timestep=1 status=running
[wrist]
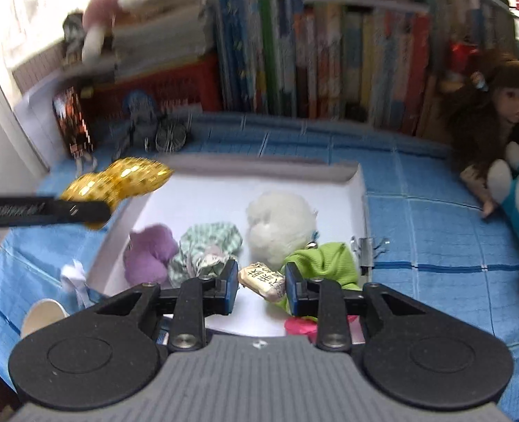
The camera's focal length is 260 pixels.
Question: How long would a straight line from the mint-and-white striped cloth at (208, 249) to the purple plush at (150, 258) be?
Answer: 3in.

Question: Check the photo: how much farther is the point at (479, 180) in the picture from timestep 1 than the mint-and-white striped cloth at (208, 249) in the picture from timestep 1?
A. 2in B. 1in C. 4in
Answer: A

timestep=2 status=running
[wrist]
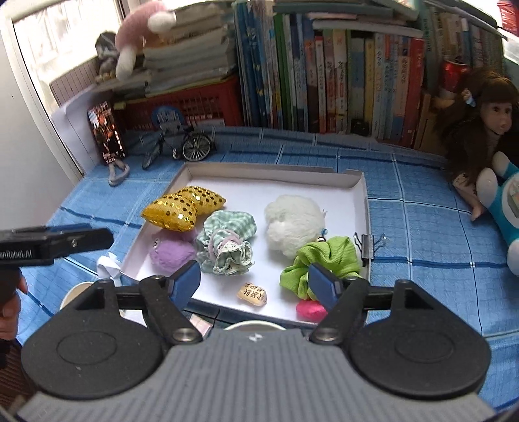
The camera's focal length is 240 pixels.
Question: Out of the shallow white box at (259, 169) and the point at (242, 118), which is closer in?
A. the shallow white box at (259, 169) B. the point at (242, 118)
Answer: A

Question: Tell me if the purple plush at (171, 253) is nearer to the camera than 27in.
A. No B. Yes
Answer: B

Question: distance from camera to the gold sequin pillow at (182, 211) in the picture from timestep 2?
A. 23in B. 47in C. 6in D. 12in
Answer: D

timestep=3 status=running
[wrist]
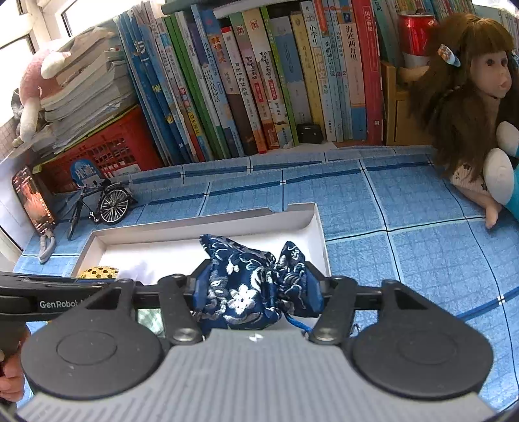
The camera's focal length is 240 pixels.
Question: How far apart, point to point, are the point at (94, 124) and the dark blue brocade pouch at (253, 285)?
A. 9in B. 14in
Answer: B

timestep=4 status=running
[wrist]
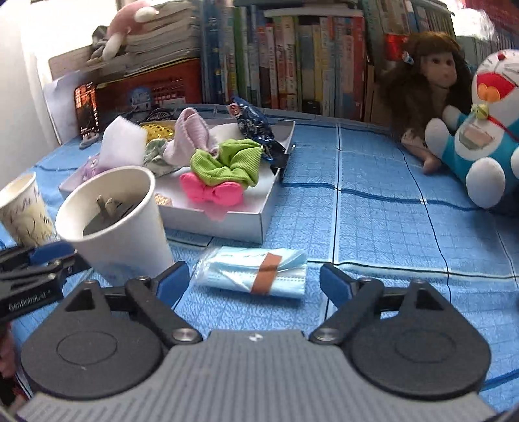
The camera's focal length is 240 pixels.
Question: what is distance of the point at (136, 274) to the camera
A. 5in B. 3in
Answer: A

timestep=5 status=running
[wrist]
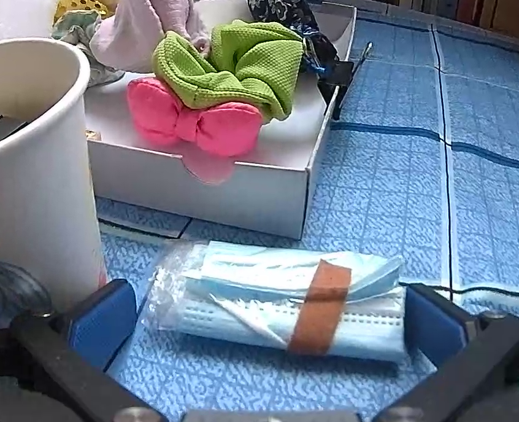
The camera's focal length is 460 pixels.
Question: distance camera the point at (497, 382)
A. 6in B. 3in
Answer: B

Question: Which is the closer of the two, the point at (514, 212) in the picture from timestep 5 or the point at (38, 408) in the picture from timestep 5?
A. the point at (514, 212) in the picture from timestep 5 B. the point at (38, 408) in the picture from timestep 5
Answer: B

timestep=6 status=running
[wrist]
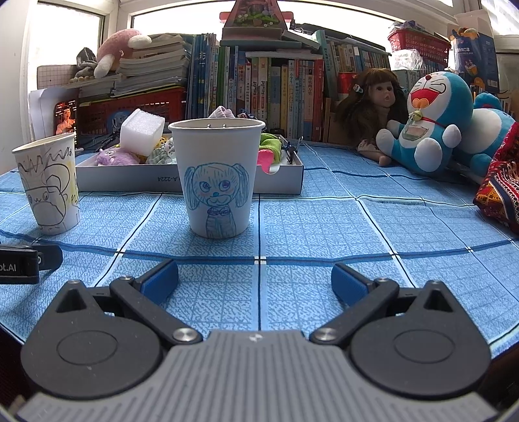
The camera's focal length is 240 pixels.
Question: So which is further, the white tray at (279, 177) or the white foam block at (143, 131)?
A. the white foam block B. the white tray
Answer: A

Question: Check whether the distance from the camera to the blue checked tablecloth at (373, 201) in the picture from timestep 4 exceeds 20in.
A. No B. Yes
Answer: A

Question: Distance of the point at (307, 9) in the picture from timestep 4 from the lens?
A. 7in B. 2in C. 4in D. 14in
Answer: D

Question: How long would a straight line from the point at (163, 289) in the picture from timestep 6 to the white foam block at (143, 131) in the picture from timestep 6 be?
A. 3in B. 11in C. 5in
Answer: B

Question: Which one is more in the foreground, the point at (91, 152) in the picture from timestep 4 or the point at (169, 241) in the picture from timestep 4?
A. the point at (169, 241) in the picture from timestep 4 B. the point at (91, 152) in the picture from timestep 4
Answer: A

